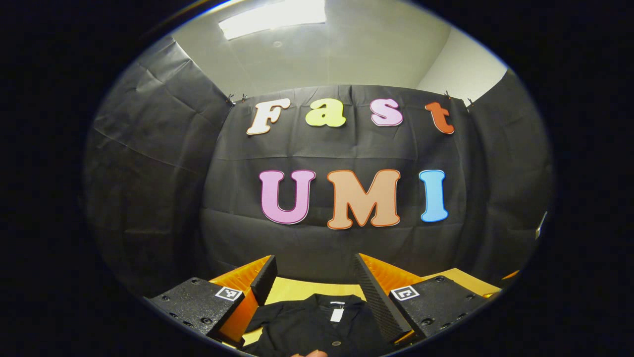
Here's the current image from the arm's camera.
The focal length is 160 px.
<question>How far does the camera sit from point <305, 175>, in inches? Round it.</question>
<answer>approx. 28 in</answer>
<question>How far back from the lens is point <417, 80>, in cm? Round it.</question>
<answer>approx. 139 cm</answer>
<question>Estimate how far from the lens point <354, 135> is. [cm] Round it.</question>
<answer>approx. 73 cm</answer>
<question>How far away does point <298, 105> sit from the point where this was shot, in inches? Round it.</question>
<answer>approx. 34 in</answer>
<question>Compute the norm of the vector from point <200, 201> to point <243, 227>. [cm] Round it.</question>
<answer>approx. 37 cm</answer>
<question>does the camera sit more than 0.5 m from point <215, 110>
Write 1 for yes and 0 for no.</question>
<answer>1</answer>
